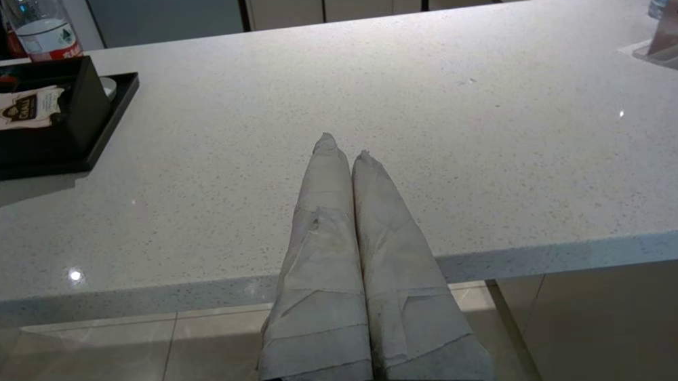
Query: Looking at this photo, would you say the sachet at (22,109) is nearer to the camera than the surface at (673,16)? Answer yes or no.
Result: Yes.
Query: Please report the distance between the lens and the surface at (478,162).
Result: ~47.4 cm.
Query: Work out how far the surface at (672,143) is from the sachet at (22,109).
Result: ~71.0 cm.
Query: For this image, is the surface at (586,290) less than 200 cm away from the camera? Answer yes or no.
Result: Yes.
